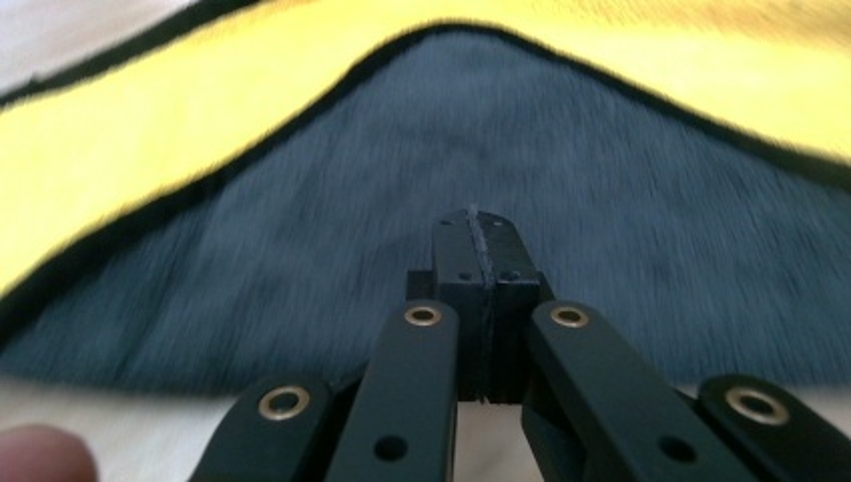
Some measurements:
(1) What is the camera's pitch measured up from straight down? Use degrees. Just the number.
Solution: 29
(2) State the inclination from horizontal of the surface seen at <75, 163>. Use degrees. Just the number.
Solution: 1
